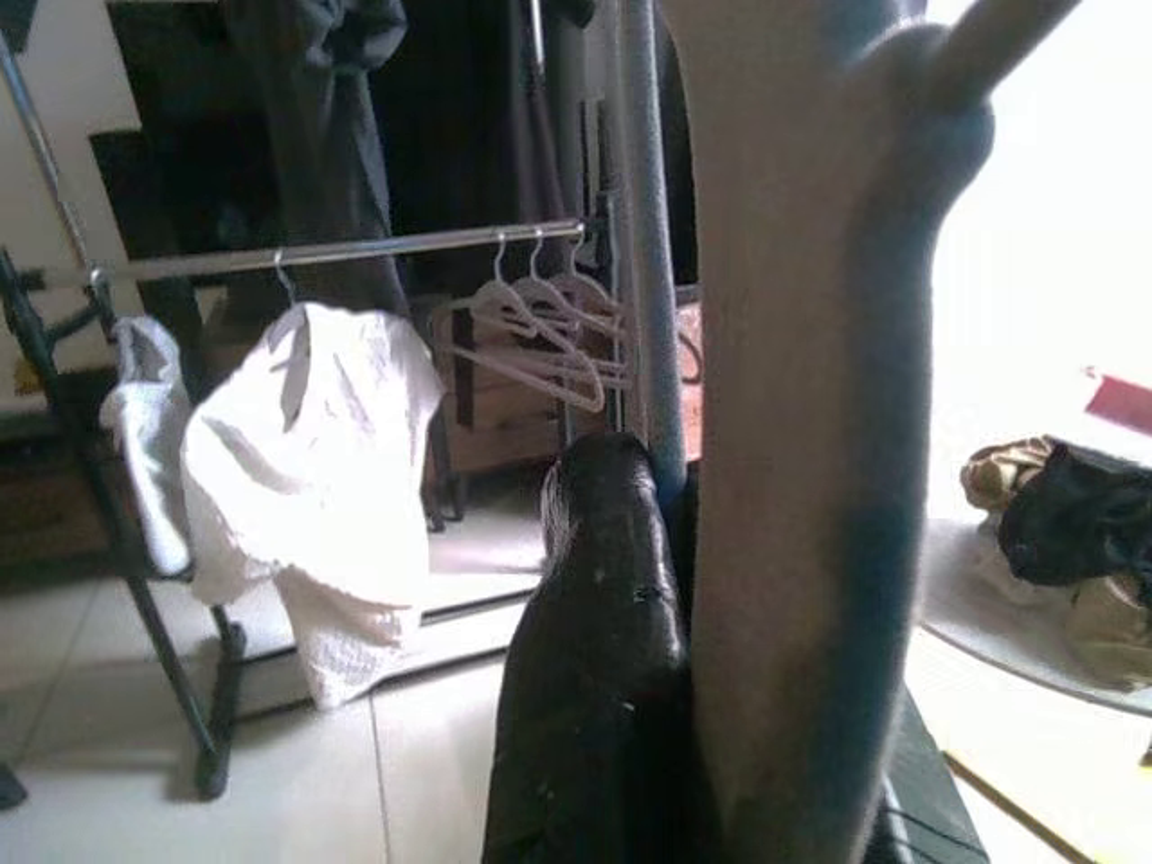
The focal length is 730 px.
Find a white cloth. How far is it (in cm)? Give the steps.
Pixel: (306, 445)
Opposite edges: (295, 633), (321, 307)
Size in the image = sqrt((321 - 295)^2 + (633 - 307)^2) = 327 px
True size ≈ 40.1 cm
Distance from the camera = focal length * true size / size in the image = 730 * 40.1 / 327 = 89.5 cm
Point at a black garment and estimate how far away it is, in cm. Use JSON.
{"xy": [310, 49], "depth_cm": 87.1}
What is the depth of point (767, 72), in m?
0.068
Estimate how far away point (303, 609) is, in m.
0.879
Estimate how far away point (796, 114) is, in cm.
6.7
